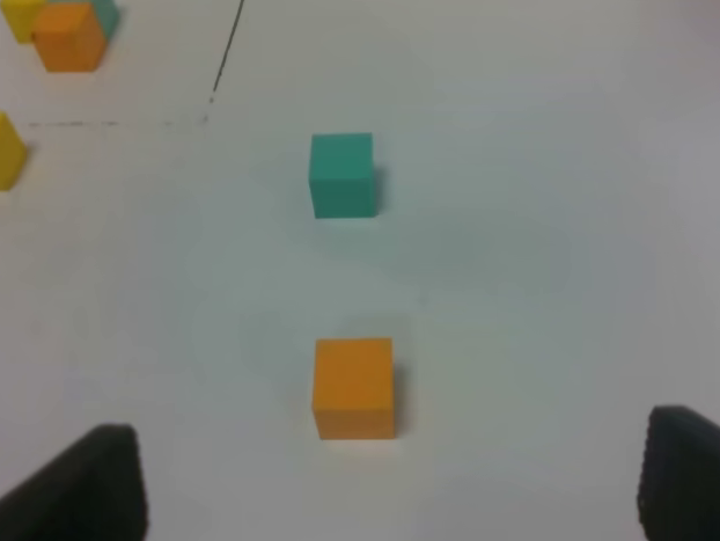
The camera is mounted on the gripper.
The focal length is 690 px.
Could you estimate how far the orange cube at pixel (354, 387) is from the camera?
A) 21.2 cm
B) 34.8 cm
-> B) 34.8 cm
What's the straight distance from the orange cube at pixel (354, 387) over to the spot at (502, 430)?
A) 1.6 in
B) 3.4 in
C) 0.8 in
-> B) 3.4 in
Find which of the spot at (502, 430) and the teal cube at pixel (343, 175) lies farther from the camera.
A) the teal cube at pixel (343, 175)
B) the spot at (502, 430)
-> A) the teal cube at pixel (343, 175)
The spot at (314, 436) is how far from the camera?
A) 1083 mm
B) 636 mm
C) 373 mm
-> C) 373 mm
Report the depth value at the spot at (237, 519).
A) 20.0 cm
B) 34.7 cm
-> B) 34.7 cm
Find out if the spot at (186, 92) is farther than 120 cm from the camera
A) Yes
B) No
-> B) No
